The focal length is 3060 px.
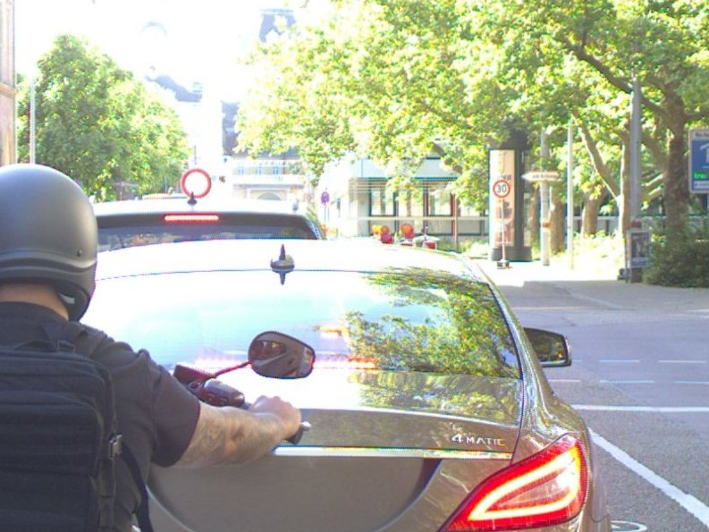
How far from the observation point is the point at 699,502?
54.1 feet

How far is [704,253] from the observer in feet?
235

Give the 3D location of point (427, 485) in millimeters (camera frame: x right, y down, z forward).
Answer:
(192, 571, 8009)

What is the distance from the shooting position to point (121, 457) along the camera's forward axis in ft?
16.3

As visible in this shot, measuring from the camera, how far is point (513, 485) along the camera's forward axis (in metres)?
8.01

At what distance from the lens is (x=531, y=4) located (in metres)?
74.2

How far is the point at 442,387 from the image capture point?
316 inches

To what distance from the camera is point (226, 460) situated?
5.42m

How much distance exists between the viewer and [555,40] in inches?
2846

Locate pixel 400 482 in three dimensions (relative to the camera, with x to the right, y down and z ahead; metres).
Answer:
(0.12, 0.56, 8.01)

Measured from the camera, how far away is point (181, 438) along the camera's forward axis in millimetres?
5246
